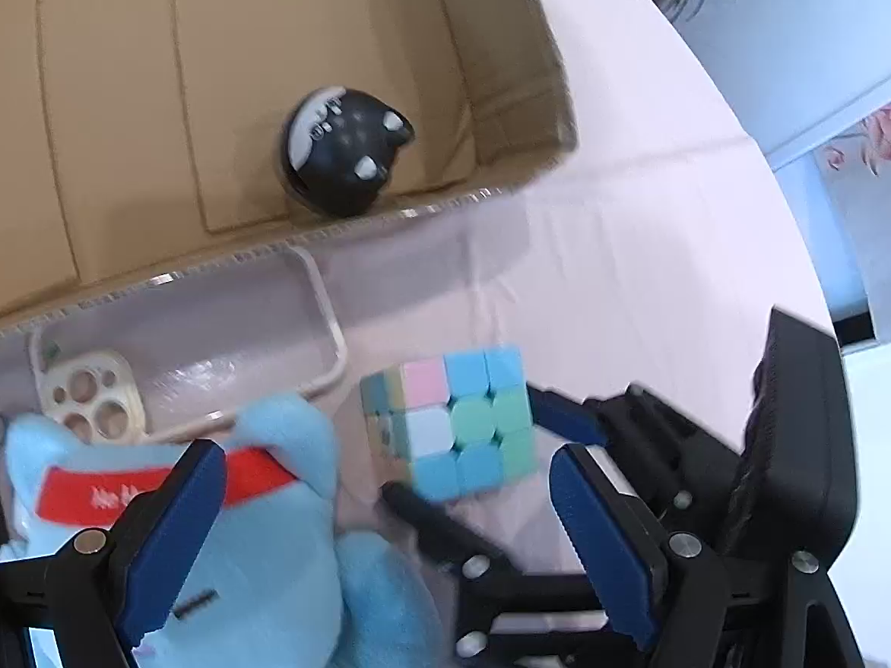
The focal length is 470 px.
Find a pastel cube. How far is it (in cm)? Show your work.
Position in the image: (472, 416)
Endpoints: (468, 397), (476, 443)
Size in the image = √((476 - 468)² + (443 - 397)²) = 47 px
Real size ≈ 1.9 cm
Distance = focal length · real size / size in the image = 470 · 1.9 / 47 = 19.0 cm
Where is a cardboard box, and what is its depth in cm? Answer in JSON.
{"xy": [49, 42], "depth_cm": 16.7}
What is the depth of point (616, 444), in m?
0.161
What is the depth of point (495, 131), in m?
0.239
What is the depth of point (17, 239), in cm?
17.3
